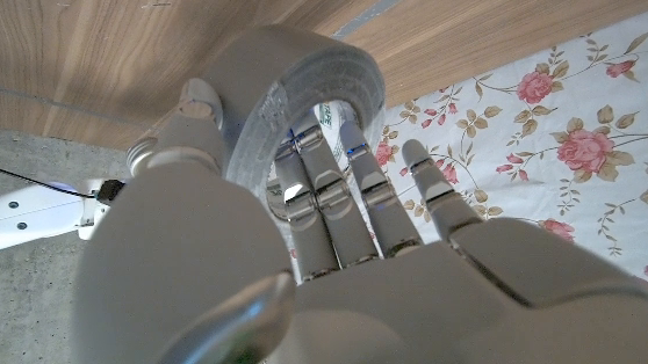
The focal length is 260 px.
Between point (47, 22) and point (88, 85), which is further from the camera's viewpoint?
point (88, 85)

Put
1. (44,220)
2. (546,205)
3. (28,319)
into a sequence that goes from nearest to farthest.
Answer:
(44,220) → (546,205) → (28,319)

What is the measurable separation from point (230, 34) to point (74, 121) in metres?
0.489

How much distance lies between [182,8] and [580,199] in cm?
58.0

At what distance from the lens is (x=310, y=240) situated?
98mm

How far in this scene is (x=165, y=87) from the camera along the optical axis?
48.5 cm

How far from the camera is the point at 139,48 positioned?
388mm

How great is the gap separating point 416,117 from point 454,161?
4.63 inches

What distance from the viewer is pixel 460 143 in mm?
485

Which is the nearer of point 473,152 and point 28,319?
point 473,152

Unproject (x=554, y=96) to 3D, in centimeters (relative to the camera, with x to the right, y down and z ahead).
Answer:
(34.3, -11.5, 41.1)

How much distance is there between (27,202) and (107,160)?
1.693 ft

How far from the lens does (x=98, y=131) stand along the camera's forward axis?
63.4 cm

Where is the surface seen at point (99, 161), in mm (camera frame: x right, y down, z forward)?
(-642, -52, 709)

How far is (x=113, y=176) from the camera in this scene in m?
0.721

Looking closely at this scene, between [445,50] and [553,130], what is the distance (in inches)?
7.60

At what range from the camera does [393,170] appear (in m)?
0.565

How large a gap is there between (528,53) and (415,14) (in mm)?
216

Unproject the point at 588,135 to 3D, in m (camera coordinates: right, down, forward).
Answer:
(0.365, -0.058, 0.380)

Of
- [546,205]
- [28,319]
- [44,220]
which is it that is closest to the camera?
[44,220]

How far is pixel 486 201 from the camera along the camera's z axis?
44.5 cm

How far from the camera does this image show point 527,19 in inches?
14.60

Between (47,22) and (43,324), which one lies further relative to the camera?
(43,324)
